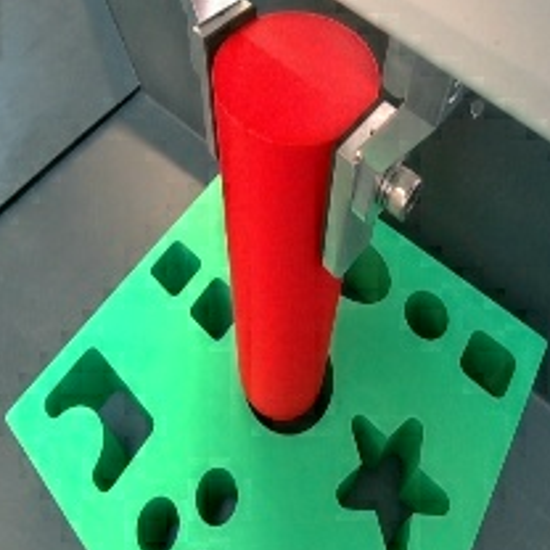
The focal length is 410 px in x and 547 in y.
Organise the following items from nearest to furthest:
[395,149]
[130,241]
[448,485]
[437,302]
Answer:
[395,149], [448,485], [437,302], [130,241]

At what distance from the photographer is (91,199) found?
1.209 feet

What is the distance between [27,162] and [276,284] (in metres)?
0.332

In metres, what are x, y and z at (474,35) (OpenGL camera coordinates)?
(0.033, 0.030, -0.068)

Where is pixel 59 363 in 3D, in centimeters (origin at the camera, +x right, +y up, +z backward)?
(-13.1, -4.0, -24.7)

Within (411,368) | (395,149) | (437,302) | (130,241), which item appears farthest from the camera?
(130,241)

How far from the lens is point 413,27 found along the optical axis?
0.074 meters

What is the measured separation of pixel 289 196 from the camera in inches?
4.82

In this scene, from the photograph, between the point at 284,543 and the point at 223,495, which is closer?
the point at 284,543

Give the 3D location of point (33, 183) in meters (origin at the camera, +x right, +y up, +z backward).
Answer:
(-0.228, 0.065, -0.379)

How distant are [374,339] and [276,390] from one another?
0.077 m

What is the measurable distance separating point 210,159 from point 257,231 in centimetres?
26.6

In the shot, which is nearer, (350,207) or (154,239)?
(350,207)

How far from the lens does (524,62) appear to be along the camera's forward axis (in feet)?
0.210

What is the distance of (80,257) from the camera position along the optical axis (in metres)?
0.341

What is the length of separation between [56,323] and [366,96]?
28.5cm

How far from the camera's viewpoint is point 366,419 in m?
0.229

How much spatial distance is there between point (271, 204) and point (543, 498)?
0.241 m

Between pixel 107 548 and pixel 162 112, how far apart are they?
314 millimetres

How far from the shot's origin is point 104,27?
0.415 m

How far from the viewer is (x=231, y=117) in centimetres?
11.5

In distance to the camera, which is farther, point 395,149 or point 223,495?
point 223,495

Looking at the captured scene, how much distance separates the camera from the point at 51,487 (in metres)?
0.215
